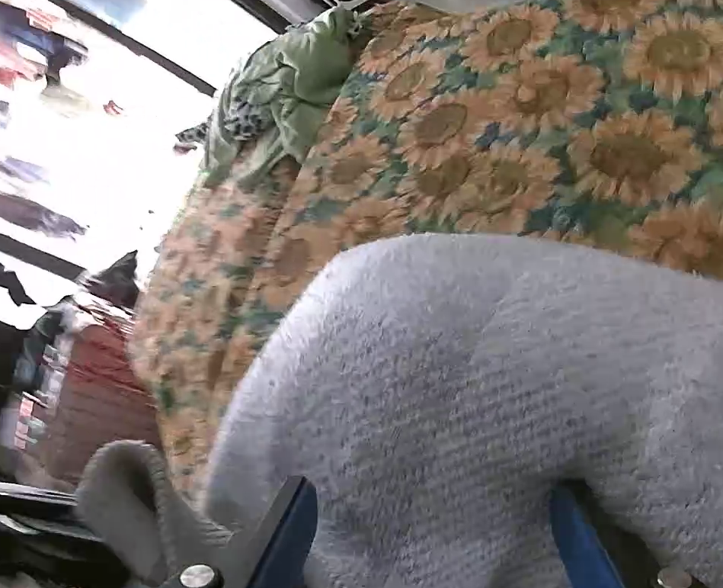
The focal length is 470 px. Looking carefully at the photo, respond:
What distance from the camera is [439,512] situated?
117 mm

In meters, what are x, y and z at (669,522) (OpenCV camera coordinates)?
(0.072, 0.053, 0.083)

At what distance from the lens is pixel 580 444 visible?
100 mm

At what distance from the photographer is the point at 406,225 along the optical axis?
0.312 metres

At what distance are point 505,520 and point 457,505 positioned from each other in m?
0.014

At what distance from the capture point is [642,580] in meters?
0.061

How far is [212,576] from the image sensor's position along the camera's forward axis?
0.233ft

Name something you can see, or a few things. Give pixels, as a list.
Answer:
- crumpled green cloth (282, 81)
- bright window (7, 96)
- sweater (503, 378)

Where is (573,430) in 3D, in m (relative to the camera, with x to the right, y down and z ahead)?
(0.051, 0.033, 0.102)

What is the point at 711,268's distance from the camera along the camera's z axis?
6.58 inches

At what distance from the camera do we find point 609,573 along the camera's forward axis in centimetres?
6.6

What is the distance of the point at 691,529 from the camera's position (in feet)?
0.261
